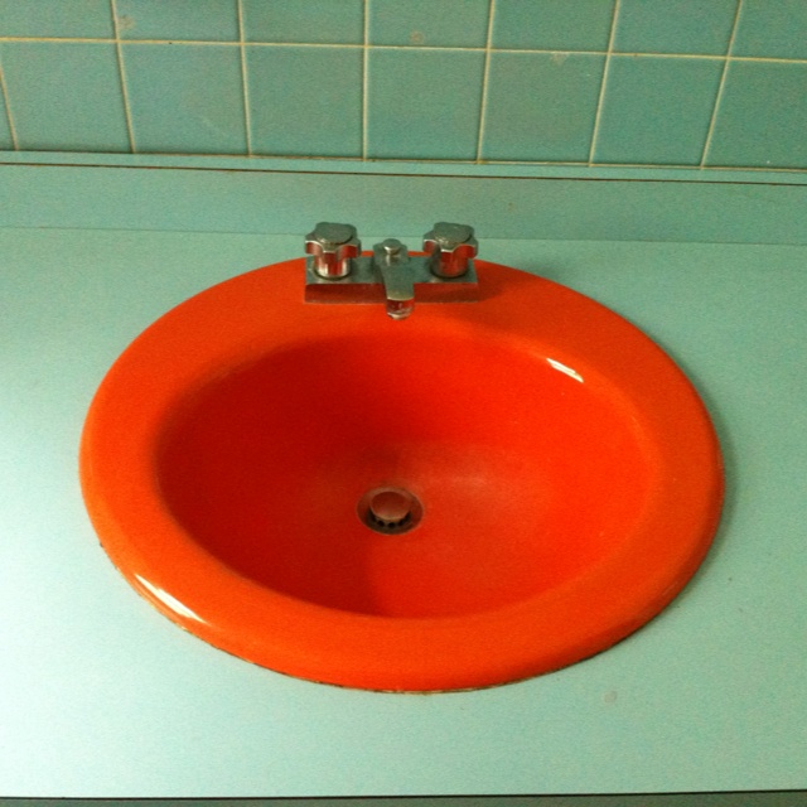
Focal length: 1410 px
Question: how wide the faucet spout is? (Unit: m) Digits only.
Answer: 0.025

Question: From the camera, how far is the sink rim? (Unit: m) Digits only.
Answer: 0.978

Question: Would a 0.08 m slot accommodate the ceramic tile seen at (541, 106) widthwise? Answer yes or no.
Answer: No

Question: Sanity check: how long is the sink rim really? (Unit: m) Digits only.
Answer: 0.468

